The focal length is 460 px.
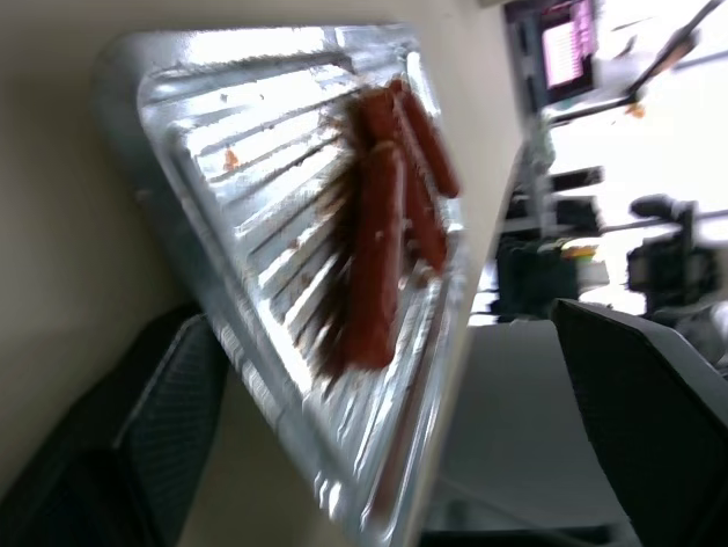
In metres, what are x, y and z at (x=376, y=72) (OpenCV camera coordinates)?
(0.005, -0.079, 0.180)

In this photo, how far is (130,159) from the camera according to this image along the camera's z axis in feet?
0.232

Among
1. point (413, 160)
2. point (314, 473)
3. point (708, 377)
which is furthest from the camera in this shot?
point (413, 160)

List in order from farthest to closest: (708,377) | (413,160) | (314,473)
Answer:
(413,160) → (314,473) → (708,377)

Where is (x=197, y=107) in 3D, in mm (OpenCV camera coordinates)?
(-31, -31, 84)

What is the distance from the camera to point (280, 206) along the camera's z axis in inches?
4.27

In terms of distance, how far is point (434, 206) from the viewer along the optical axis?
17.3 centimetres

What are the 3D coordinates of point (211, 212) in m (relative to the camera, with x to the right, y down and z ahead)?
(-0.026, -0.011, 0.079)

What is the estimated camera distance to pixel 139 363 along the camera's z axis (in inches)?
2.55

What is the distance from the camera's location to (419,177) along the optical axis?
0.163m

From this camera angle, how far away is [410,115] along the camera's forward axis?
173 millimetres

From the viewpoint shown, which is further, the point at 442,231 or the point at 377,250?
the point at 442,231

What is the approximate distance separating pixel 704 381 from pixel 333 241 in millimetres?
87

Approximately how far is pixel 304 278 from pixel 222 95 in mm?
45

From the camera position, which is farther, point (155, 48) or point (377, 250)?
point (377, 250)

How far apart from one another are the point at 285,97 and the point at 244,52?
18 mm

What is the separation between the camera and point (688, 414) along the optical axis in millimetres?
61

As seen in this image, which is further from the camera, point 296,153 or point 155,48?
point 296,153

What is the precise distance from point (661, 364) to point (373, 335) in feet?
0.203

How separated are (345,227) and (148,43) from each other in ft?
0.235

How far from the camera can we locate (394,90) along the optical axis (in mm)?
165

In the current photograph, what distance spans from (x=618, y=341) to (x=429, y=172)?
12.2cm

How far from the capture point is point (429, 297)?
19.2cm
